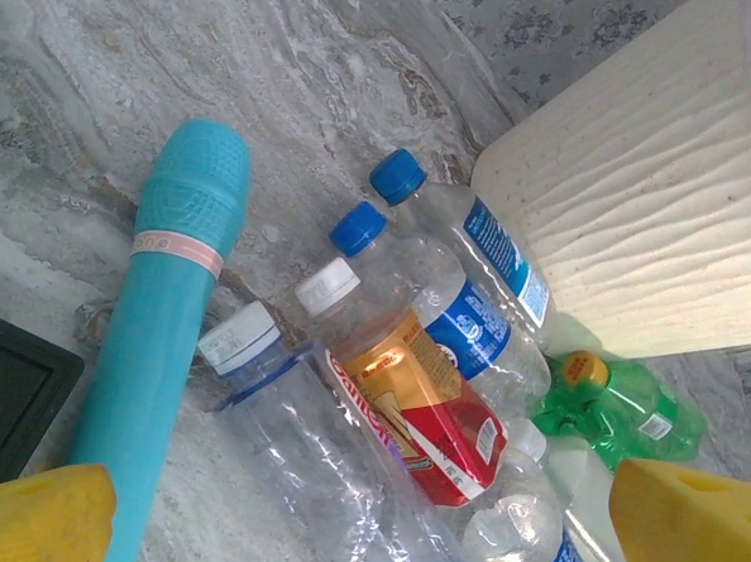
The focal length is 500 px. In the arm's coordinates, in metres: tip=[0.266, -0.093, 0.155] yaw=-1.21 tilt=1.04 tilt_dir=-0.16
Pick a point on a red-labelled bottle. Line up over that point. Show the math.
Red-labelled bottle: at (422, 404)
Where the gripper would land: (154, 500)
Gap right in the picture ≈ 0.105 m
Gap up in the picture ≈ 0.043 m
Picture right, in the arm's axes = (cos(yaw), sin(yaw)) = (cos(-1.21), sin(-1.21)) = (0.353, -0.936)
Picture up, in the arm's axes = (-sin(yaw), cos(yaw)) = (0.936, 0.353)
Move = gap right * picture right + gap up * picture up = 0.105 * (0.353, -0.936) + 0.043 * (0.936, 0.353) = (0.077, -0.083) m
Goal = tip + move = (0.266, -0.093) + (0.077, -0.083) = (0.343, -0.176) m
Distance to move = sqrt(0.077^2 + (-0.083)^2) = 0.113 m
Lined up before the move (within 0.02 m)? 0.113 >= 0.02, so no
